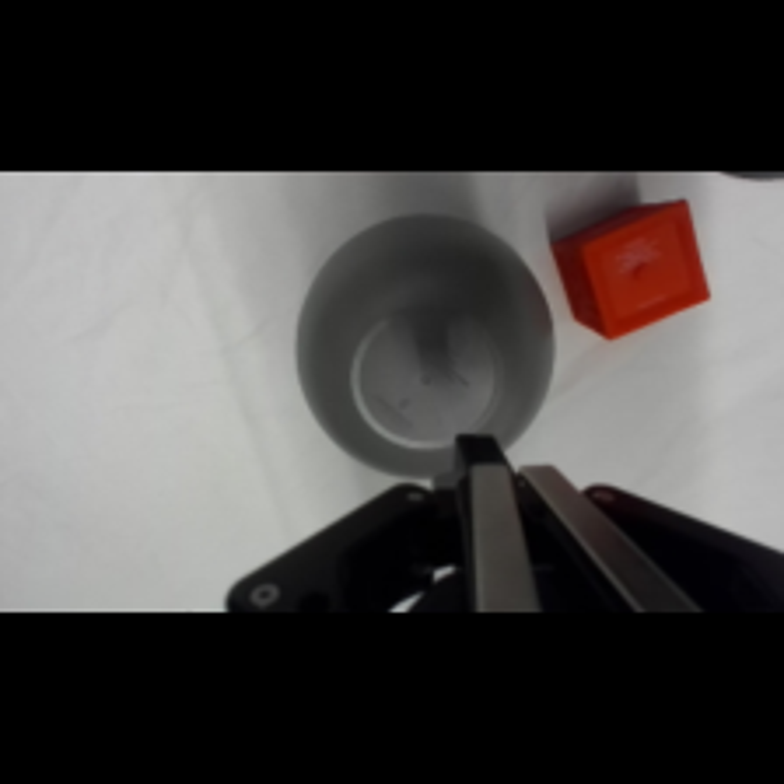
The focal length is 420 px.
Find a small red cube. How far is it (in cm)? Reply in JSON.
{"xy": [631, 271], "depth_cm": 22.1}
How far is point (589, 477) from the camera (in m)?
0.312
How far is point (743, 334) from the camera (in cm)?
27.7
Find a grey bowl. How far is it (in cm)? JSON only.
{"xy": [421, 334], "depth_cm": 21.8}
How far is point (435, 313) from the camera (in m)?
0.217
